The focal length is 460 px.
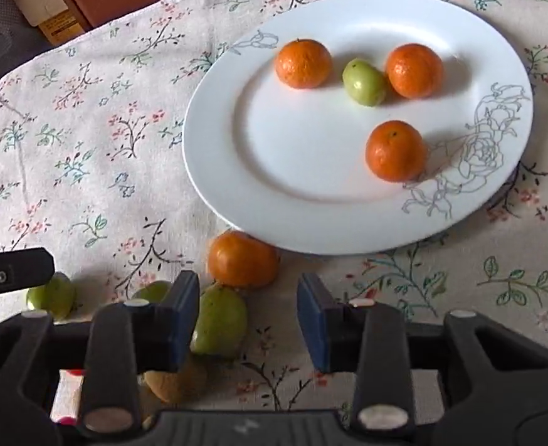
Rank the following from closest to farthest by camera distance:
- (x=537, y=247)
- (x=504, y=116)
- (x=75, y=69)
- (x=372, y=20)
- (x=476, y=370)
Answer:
(x=476, y=370), (x=537, y=247), (x=504, y=116), (x=372, y=20), (x=75, y=69)

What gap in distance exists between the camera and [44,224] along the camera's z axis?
30.2 centimetres

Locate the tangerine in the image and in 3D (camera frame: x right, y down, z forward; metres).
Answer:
[242, 260], at (-0.014, 0.017, 0.211)

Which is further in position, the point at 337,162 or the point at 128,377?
the point at 337,162

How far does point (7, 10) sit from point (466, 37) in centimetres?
56.7

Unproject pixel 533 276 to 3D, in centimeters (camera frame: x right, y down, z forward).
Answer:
(11.7, 2.7, 18.6)

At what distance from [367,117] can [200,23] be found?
18.8 cm

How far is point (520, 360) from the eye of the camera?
0.242 ft

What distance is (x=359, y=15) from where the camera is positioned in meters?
0.296

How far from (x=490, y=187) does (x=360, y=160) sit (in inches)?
2.78

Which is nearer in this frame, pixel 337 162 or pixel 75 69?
pixel 337 162

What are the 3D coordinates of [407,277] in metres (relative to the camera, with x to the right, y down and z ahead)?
(0.061, 0.026, 0.207)

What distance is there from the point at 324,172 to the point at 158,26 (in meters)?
0.240

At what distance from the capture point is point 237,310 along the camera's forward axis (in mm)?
205

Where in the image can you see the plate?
[252,184]

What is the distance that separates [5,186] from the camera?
0.341m

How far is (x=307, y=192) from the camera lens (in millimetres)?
240

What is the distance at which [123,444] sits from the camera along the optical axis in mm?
54

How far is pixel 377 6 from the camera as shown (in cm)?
29.3
